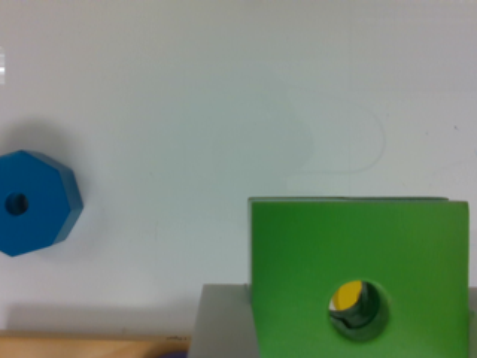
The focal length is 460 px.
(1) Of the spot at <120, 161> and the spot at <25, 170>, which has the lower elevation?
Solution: the spot at <120, 161>
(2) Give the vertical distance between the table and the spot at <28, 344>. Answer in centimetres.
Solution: 2.1 cm
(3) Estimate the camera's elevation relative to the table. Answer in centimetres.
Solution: 34.9 cm
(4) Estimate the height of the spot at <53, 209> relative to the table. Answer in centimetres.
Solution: 2.6 cm
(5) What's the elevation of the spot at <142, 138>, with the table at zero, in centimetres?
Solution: 0.0 cm
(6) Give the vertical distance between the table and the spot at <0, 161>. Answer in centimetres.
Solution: 2.7 cm
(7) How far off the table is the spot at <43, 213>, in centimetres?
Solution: 2.6 cm
